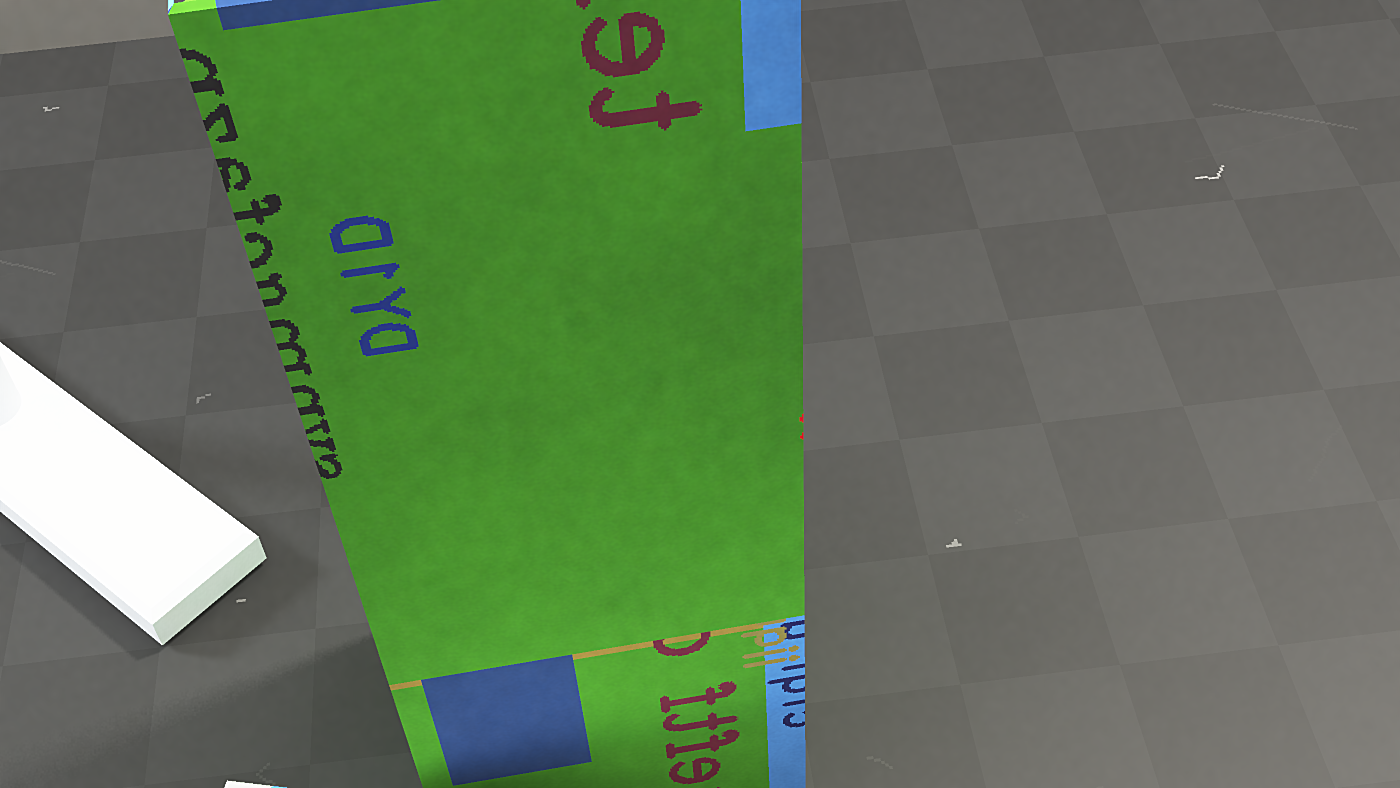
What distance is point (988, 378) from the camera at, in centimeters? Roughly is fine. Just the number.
43

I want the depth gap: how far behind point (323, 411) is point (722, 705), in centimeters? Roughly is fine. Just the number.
7

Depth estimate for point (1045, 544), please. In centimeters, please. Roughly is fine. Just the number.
39

